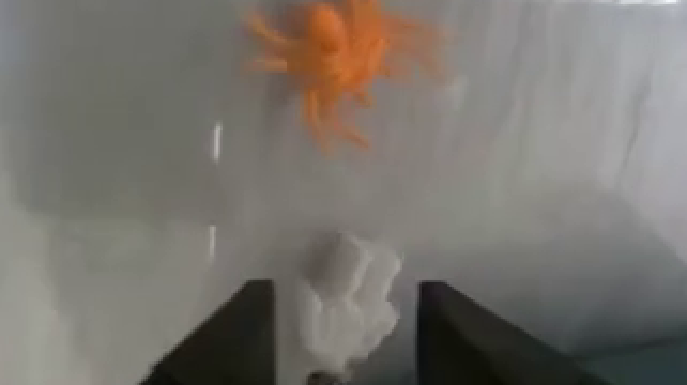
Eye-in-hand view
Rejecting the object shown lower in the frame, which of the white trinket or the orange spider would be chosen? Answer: the orange spider
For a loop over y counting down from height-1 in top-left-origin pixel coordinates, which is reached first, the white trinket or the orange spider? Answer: the white trinket
